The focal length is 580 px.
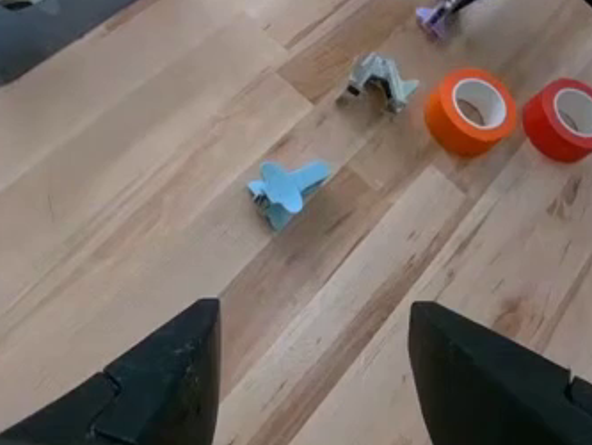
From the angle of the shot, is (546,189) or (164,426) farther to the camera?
(546,189)

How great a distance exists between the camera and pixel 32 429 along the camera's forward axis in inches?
2.32

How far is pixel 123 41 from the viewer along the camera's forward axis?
1.287 ft

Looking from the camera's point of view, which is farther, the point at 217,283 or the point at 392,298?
the point at 392,298

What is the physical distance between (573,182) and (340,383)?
25.6 cm

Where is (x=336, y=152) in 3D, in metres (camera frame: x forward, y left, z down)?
(0.409, -0.028, -0.049)

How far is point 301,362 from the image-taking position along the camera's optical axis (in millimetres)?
347

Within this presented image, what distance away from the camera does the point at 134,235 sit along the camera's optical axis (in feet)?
1.13

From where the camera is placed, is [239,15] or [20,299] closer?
[20,299]

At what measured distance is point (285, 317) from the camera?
0.35 meters

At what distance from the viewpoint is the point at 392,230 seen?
398 millimetres

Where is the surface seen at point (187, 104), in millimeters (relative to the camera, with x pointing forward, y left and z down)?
(388, 74, -80)

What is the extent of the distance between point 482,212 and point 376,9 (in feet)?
0.60

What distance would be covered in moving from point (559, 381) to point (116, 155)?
32.8 cm

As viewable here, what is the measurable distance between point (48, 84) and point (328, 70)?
0.647 ft

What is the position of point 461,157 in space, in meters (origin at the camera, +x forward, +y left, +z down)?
(0.439, -0.123, -0.048)

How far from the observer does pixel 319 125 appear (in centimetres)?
41.3

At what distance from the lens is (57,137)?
35.3cm

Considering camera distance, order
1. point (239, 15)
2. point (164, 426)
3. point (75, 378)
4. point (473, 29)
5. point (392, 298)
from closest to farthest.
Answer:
1. point (164, 426)
2. point (75, 378)
3. point (392, 298)
4. point (239, 15)
5. point (473, 29)

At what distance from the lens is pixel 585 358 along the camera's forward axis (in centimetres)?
40.5

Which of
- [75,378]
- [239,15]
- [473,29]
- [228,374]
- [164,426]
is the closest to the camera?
[164,426]

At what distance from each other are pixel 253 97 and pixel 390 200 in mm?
120

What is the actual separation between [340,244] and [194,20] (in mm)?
193
